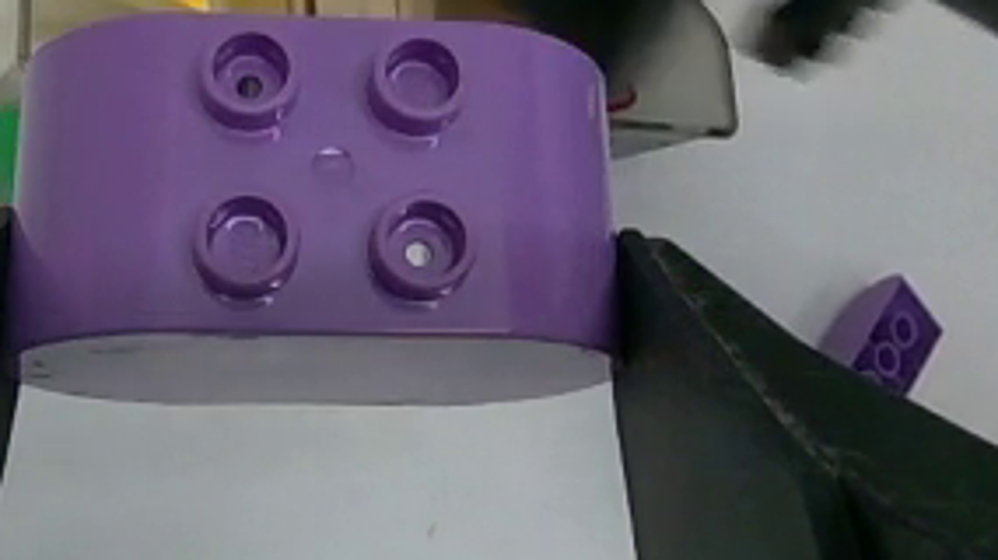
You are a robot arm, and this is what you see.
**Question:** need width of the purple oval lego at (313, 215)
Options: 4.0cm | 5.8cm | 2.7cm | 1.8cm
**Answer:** 5.8cm

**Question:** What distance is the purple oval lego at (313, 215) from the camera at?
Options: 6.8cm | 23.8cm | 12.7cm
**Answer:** 12.7cm

